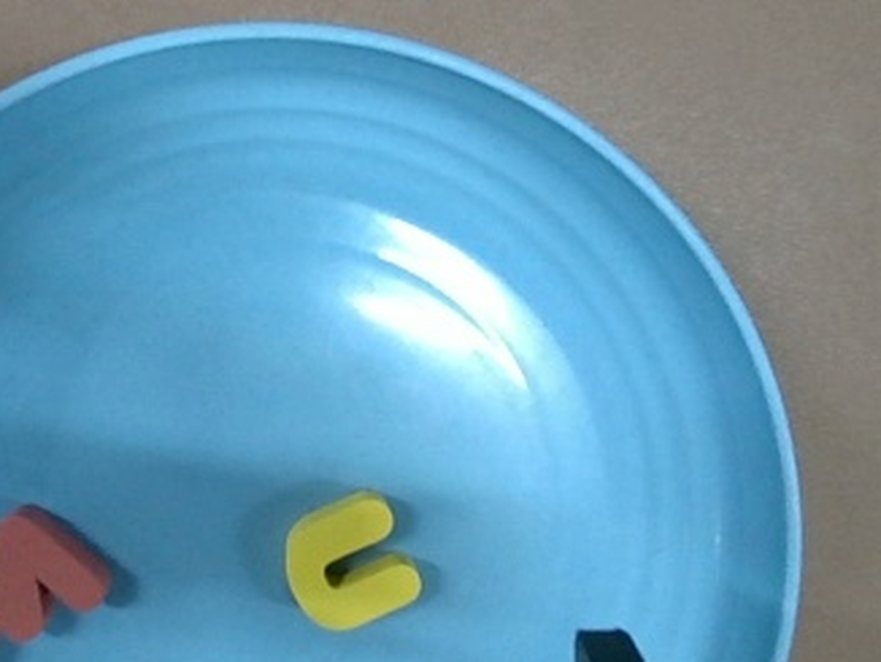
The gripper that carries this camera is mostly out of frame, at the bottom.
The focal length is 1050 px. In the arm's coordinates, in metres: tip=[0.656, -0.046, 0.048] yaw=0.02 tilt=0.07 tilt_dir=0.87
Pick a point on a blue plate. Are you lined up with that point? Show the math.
Blue plate: at (214, 282)
Spot straight below the gripper: (272, 545)
Offset right in the picture ≈ -0.010 m
Offset up in the picture ≈ 0.053 m
Picture right, in the arm's axes = (cos(yaw), sin(yaw)) = (cos(0.02), sin(0.02)) = (1.000, 0.020)
Picture up, in the arm's axes = (-sin(yaw), cos(yaw)) = (-0.020, 1.000)
Move = offset right · picture right + offset up · picture up = -0.010 · (1.000, 0.020) + 0.053 · (-0.020, 1.000) = (-0.011, 0.053) m
Goal = tip + move = (0.656, -0.046) + (-0.011, 0.053) = (0.645, 0.007) m
Length of the move = √((-0.011)² + 0.053²) = 0.054 m
Lined up (within 0.02 m)? 0.054 ≥ 0.02, so no
